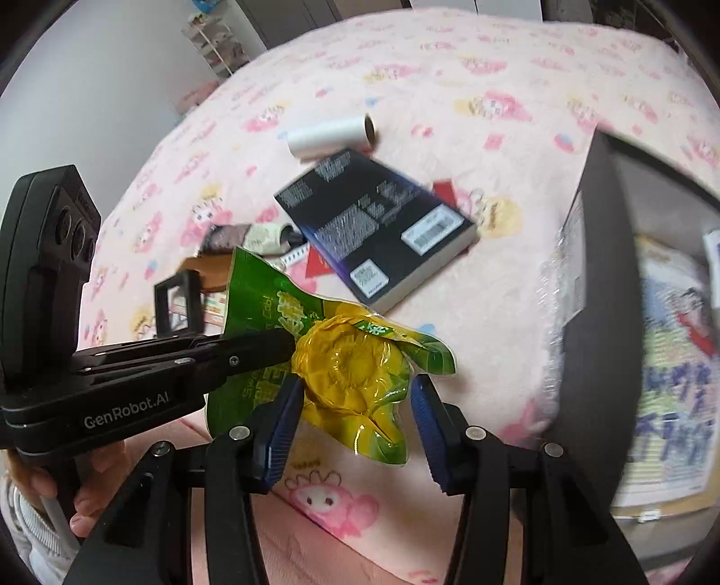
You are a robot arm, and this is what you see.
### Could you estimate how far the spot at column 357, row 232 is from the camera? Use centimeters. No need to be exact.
22

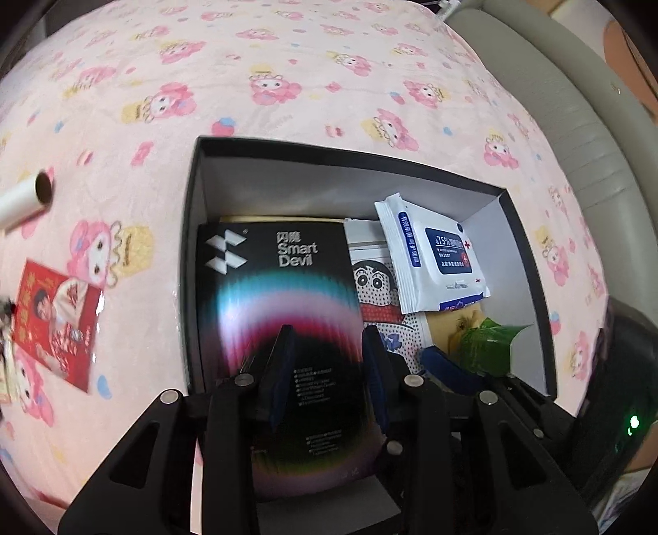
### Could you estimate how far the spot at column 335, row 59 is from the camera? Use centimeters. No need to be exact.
35

